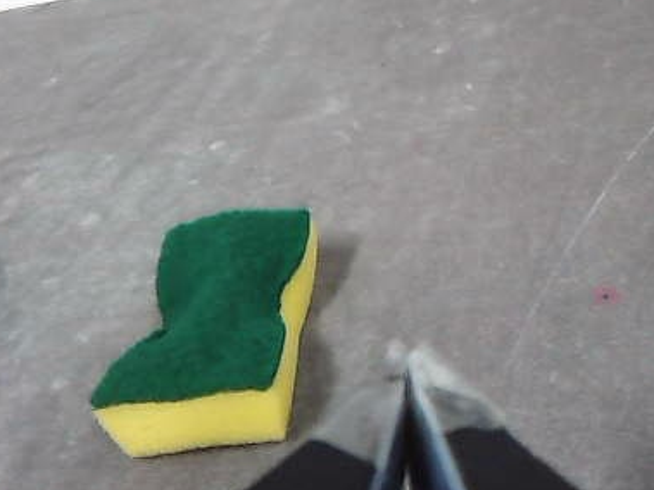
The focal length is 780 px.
Query: If the camera turned away from the sponge by mistake, from which edge of the view would the sponge leave, left or right?
Result: left
Query: Which of left or right would make the claim 'the sponge isn't on the gripper's ___' the truth, judging by the camera view?
Result: right
